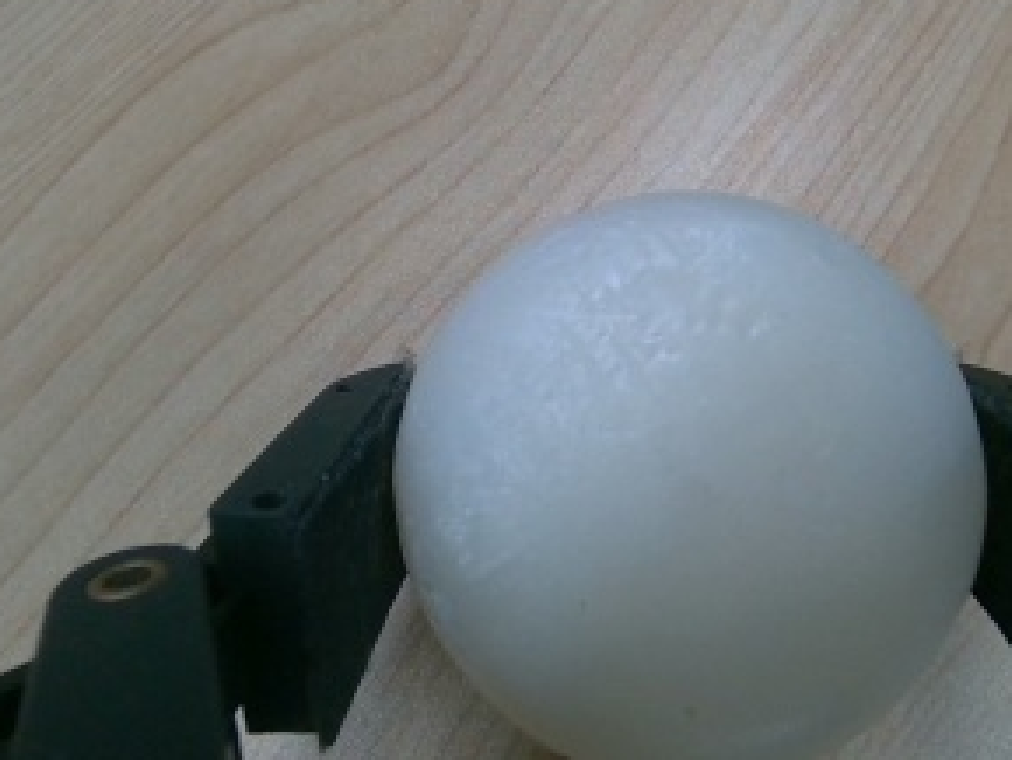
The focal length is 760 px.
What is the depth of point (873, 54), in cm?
12.8
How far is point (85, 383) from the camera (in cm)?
11.7
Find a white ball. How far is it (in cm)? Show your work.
Position in the image: (691, 453)
Edges: (482, 281), (895, 694)
Span in pixels = √((895 − 482)² + (694 − 281)²) = 584 px
Real span ≈ 5.8 cm
Depth = focal length × real span / span in pixels = 760 × 5.8 / 584 = 7.5 cm
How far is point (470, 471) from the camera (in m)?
0.07
